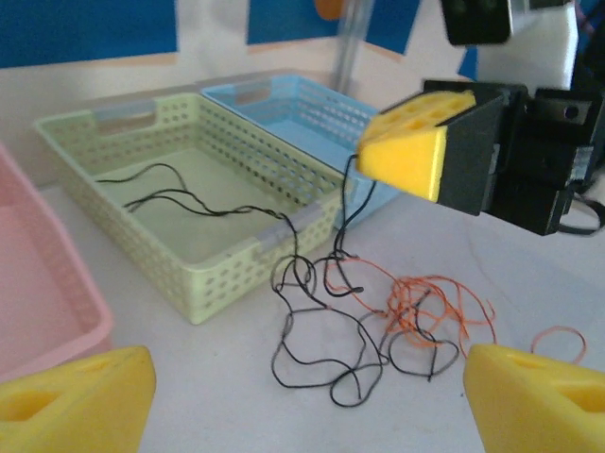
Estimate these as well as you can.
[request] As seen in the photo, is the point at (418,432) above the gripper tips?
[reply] No.
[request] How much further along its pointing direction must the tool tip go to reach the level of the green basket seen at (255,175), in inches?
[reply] About 16.0in, forward only.
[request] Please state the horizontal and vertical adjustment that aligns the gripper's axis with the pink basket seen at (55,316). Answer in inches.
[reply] You'd move 8.2in to the left and 5.1in down.
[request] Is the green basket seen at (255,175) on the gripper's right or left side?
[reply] Pretty sure it's left.
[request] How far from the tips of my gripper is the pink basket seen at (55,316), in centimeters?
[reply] That's about 30.0cm.
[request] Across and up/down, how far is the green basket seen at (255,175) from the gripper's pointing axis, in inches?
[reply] You'd move 2.7in to the left and 3.2in down.
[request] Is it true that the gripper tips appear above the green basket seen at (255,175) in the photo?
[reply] No.
